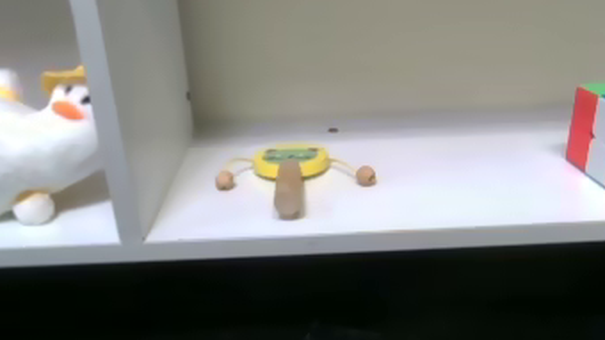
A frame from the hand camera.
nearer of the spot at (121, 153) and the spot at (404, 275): the spot at (121, 153)
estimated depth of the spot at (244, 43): 453 millimetres
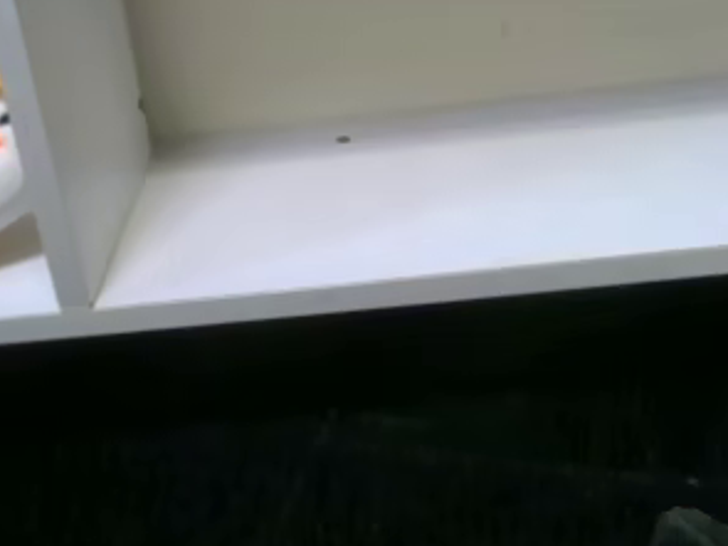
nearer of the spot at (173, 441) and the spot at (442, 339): the spot at (173, 441)
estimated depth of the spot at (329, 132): 458 millimetres
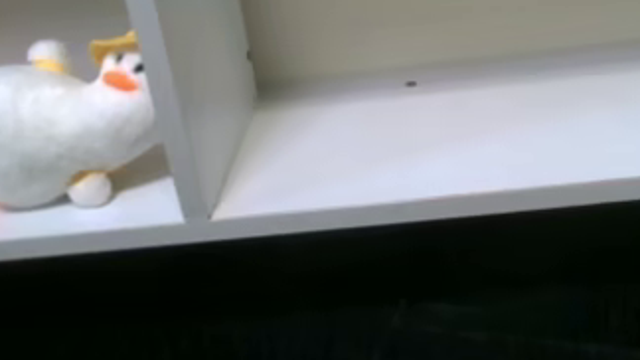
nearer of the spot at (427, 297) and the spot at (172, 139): the spot at (172, 139)
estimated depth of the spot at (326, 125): 403 millimetres
